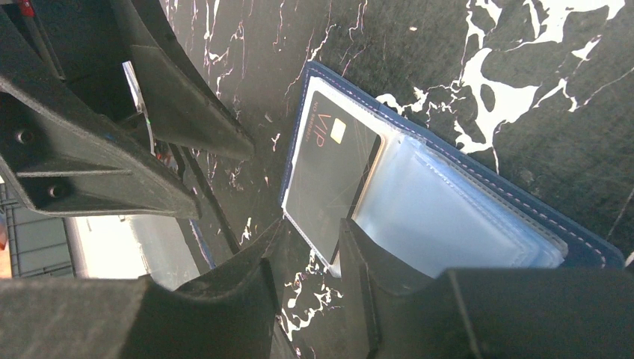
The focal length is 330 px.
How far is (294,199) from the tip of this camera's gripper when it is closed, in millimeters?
61

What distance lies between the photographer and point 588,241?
0.097 m

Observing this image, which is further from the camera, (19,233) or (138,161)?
(19,233)

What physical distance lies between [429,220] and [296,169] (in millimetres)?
96

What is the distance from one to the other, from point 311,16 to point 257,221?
0.166 metres

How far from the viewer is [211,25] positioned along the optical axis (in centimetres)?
27.9

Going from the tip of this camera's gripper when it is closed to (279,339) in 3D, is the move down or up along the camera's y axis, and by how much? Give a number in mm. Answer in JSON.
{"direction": "down", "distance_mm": 121}

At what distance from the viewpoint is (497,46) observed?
0.110 m

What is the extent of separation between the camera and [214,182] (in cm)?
33.8

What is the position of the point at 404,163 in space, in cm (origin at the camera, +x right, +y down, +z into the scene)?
(3.6, -0.8, 13.4)

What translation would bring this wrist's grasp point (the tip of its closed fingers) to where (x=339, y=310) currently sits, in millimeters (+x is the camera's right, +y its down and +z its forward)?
(22, 64, 58)

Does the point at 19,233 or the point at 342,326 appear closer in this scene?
the point at 342,326

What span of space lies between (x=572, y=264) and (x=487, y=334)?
9.4 cm

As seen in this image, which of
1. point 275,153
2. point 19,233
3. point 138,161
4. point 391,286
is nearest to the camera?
point 391,286

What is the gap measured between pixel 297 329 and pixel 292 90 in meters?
0.182

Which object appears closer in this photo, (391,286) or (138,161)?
(391,286)

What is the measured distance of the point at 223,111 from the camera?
0.188 m

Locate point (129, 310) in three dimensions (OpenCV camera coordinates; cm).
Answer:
(-1.9, 1.3, 3.3)

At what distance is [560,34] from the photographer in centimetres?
9.6

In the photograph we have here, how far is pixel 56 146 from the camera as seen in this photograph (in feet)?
0.486

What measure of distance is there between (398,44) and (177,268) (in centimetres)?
52.9

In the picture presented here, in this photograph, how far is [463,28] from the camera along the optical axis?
0.384 ft

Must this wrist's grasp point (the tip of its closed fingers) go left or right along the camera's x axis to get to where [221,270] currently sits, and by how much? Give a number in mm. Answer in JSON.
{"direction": "left", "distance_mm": 18}

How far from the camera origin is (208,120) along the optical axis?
0.623ft

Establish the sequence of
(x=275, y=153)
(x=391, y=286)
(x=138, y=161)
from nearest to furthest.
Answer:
(x=391, y=286) < (x=138, y=161) < (x=275, y=153)

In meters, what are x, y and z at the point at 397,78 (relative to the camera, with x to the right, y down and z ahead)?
(0.035, -0.046, 0.143)

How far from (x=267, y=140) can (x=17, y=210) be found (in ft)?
9.216
